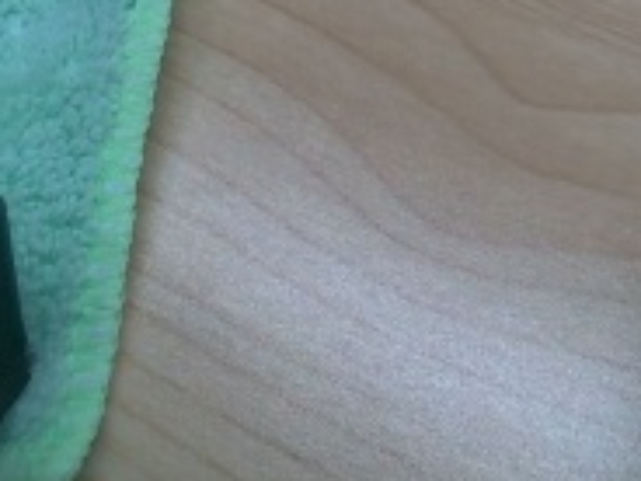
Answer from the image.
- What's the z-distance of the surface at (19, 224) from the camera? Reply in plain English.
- I'd estimate 93 millimetres.
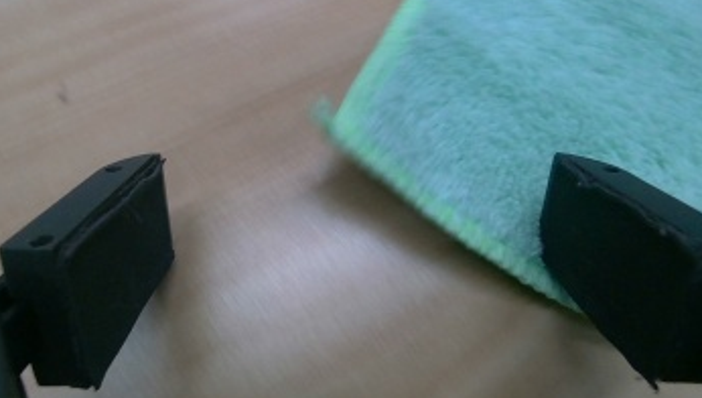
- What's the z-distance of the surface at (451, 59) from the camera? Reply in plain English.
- I'd estimate 118 millimetres.
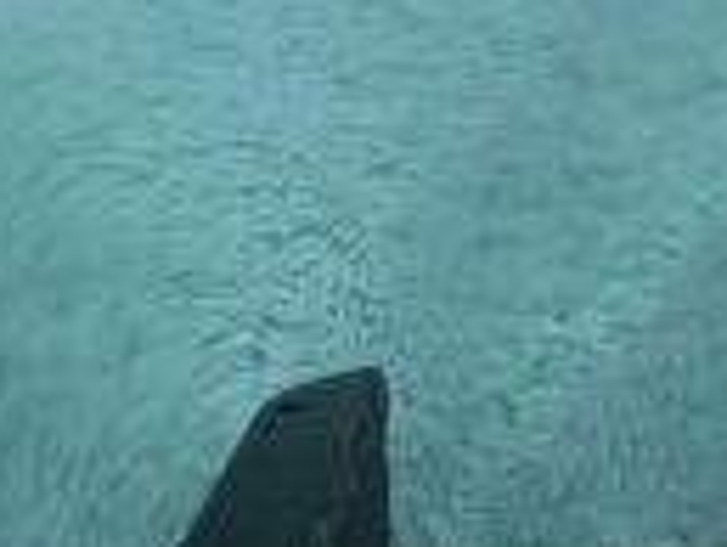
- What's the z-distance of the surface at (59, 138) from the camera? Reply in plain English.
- I'd estimate 117 millimetres.
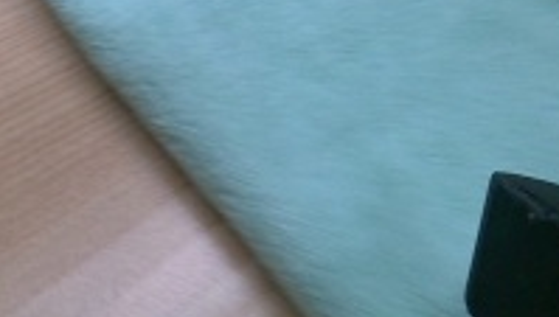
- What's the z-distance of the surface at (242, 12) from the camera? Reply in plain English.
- I'd estimate 163 millimetres.
